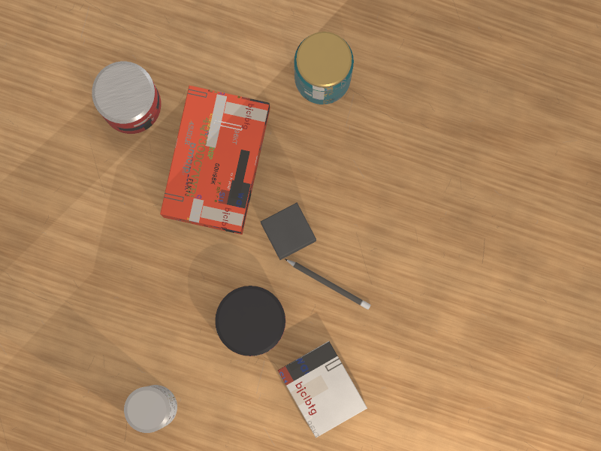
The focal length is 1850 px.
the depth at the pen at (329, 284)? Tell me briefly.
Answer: It's roughly 2.26 meters from the lens.
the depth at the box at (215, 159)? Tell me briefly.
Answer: It's roughly 2.22 meters from the lens.
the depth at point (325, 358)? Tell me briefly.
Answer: It's roughly 2.24 meters from the lens.
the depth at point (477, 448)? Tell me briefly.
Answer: It's roughly 2.26 meters from the lens.
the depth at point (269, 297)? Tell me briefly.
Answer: It's roughly 2.23 meters from the lens.
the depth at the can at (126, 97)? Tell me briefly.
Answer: It's roughly 2.18 meters from the lens.
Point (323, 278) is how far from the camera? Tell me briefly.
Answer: Somewhere near 2.26 meters.
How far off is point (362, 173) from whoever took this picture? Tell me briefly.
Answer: Maybe 2.28 meters.
